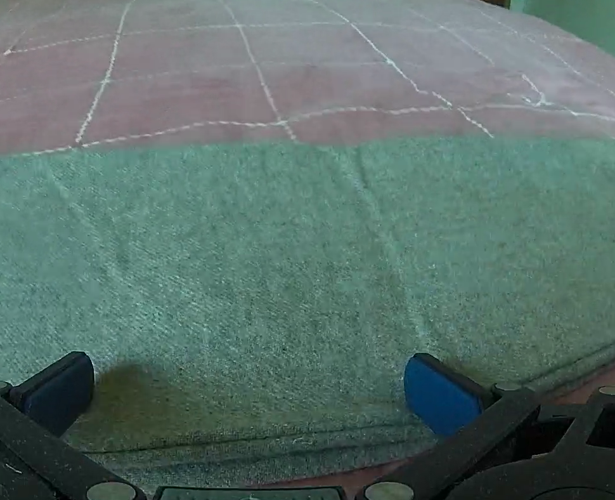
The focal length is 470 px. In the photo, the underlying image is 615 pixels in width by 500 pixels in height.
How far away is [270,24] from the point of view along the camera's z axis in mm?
577

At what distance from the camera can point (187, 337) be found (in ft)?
0.50

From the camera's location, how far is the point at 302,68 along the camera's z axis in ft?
1.46

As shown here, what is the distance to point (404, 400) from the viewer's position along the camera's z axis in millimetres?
141

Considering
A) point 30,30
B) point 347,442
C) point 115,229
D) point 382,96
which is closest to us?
point 347,442

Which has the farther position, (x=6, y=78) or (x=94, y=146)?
(x=6, y=78)

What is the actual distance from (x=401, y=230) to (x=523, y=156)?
0.13m

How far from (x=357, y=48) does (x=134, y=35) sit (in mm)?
274

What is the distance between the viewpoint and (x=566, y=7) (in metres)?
2.20

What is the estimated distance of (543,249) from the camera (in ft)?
0.69

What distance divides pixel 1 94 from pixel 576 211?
49.4cm

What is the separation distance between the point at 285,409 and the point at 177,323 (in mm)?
49

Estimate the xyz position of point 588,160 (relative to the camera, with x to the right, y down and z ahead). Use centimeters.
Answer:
(19.7, -6.0, 28.8)

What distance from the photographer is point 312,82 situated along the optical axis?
1.362 ft

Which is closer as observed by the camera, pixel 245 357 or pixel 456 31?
pixel 245 357

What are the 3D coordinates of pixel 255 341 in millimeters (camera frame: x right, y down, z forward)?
(-17, 30, 154)

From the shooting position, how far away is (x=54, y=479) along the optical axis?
0.06 m

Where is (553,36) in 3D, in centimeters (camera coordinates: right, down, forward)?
(43.9, -36.3, 69.1)

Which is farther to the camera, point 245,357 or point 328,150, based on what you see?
point 328,150

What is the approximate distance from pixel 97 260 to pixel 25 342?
0.05m

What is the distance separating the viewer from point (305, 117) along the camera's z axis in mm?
343

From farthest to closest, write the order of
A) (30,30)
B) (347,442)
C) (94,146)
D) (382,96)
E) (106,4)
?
(106,4)
(30,30)
(382,96)
(94,146)
(347,442)

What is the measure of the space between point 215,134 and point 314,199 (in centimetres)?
12.0
